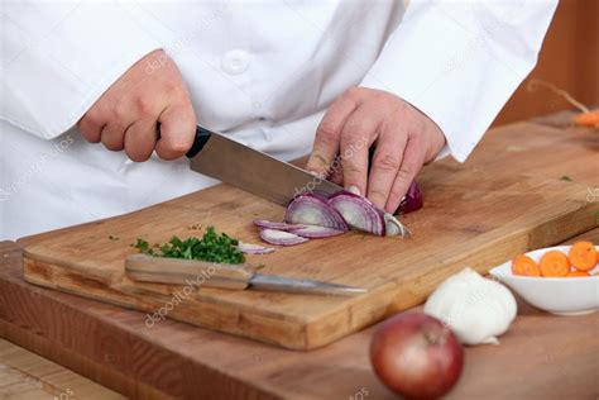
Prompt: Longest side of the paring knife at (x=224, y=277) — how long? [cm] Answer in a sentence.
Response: Judging from the image, the paring knife at (x=224, y=277) is about 18.1 centimetres long.

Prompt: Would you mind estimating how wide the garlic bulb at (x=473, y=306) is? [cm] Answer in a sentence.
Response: The span of the garlic bulb at (x=473, y=306) from edge to edge is 6.0 centimetres.

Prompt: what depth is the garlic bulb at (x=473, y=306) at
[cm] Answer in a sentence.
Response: Along the camera's viewing axis, the garlic bulb at (x=473, y=306) is 116.1 centimetres out.

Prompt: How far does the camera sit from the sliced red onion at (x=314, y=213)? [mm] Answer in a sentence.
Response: The sliced red onion at (x=314, y=213) is at a depth of 1370 millimetres.

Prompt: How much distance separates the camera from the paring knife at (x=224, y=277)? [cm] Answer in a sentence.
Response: The distance between the lens and the paring knife at (x=224, y=277) is 122.2 centimetres.

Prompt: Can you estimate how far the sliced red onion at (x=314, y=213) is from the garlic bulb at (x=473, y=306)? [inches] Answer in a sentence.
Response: The segment joining the garlic bulb at (x=473, y=306) and the sliced red onion at (x=314, y=213) has a length of 9.7 inches.

